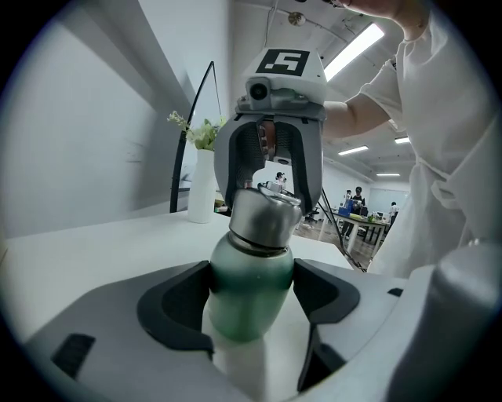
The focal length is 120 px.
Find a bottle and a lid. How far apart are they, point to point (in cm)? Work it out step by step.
Bottle: pixel (252, 260), depth ≈ 8.2 cm
Lid: pixel (265, 217), depth ≈ 8.1 cm
Gap across the image ≈ 3.4 cm
Depth gap = 8.2 - 8.1 = 0.1 cm
Total distance = sqrt(gap across the image^2 + depth gap^2) = sqrt(3.4^2 + 0.1^2) = 3.4 cm
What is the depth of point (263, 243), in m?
0.084
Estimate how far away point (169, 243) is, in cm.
21.5
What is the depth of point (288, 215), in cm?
8.2
